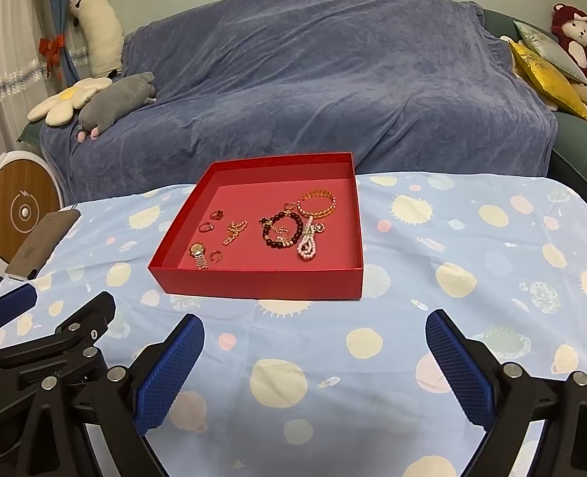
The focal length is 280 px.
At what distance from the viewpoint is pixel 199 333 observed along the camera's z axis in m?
0.10

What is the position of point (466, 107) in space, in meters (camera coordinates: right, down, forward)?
(0.586, -0.449, 0.745)

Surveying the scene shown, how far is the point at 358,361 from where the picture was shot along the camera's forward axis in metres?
0.24

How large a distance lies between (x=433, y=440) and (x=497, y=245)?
269 mm

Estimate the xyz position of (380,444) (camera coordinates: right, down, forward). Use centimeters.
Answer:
(6.8, 17.0, 17.6)

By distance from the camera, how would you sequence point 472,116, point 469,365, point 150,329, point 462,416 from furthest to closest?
1. point 472,116
2. point 150,329
3. point 462,416
4. point 469,365

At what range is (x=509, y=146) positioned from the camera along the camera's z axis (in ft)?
2.44

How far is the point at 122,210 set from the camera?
0.48m

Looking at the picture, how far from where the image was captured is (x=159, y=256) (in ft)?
1.03

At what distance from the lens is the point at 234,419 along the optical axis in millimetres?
208

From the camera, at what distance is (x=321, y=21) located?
0.99m

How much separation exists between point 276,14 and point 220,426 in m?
1.46

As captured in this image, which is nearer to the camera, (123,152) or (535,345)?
(535,345)

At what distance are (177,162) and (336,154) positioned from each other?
705 mm

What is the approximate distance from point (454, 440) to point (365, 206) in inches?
12.65

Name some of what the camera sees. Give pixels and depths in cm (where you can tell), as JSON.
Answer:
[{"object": "dark bead bracelet", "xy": [281, 231]}, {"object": "gold watch", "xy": [199, 255], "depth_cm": 36.2}, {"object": "gold bangle", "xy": [318, 203]}, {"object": "red open box", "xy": [262, 285], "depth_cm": 28.4}, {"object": "pearl strand", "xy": [308, 244]}]

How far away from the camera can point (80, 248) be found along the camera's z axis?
410mm
